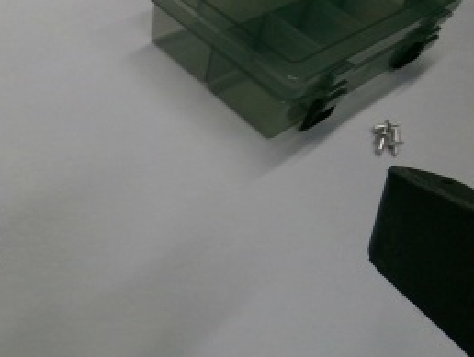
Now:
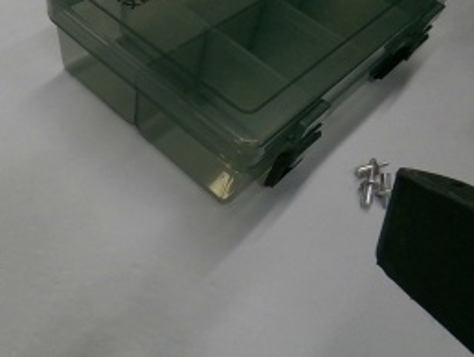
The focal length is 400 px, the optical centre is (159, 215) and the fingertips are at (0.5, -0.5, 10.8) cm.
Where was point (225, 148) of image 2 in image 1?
[275, 84]
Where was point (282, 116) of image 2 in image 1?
[318, 66]
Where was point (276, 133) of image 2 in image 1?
[313, 75]
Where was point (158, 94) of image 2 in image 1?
[229, 49]
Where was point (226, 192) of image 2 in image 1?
[272, 127]
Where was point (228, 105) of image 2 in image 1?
[280, 57]
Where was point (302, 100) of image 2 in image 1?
[333, 59]
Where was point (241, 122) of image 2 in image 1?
[289, 67]
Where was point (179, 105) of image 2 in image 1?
[243, 55]
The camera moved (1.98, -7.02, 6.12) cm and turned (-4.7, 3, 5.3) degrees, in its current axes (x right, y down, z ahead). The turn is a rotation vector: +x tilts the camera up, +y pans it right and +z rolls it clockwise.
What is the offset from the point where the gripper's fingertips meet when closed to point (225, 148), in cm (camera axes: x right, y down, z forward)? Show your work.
Match in image 1: (275, 84)
Lens distortion: small
Corrected for the turn = (275, 84) rotated by (4.7, -3, -5.3) degrees = (242, 39)
Shift in y = 39 - 148 = -109 px
Pixels from centre = 39 - 215 = -176 px
Depth = (focal length * move down - pixels from centre * move ahead) / shift = (400 * (-7.02) - (-176) * 6.12) / (-109) = (-2808 - (-1077.12)) / (-109) = -1730.88 / (-109) = 15.9 cm
Right of the camera = (x - centre x) * depth / focal length = (225 - 159) * 15.9 / 400 = 2.6 cm
Down from the camera = (y - centre y) * depth / focal length = (148 - 215) * 15.9 / 400 = -2.7 cm
Offset = (right, down, depth) - fingertips = (2.6, -2.7, 15.9) - (0.5, -0.5, 10.8) = (2.1, -2.2, 5.1) cm
Would closing now pinch that exact spot? no
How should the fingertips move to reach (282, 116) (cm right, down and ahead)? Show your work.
Match in image 1: (318, 66)
Lens distortion: small
Corrected for the turn = (318, 66) rotated by (4.7, -3, -5.3) degrees = (283, 17)
Shift in y = 17 - 116 = -99 px
Pixels from centre = 17 - 215 = -198 px
Depth = (focal length * move down - pixels from centre * move ahead) / shift = (400 * (-7.02) - (-198) * 6.12) / (-99) = (-2808 - (-1211.76)) / (-99) = -1596.24 / (-99) = 16.1 cm
Right of the camera = (x - centre x) * depth / focal length = (282 - 159) * 16.1 / 400 = 5.0 cm
Down from the camera = (y - centre y) * depth / focal length = (116 - 215) * 16.1 / 400 = -4.0 cm
Offset = (right, down, depth) - fingertips = (5.0, -4.0, 16.1) - (0.5, -0.5, 10.8) = (4.5, -3.5, 5.3) cm
Would closing now pinch that exact spot? no
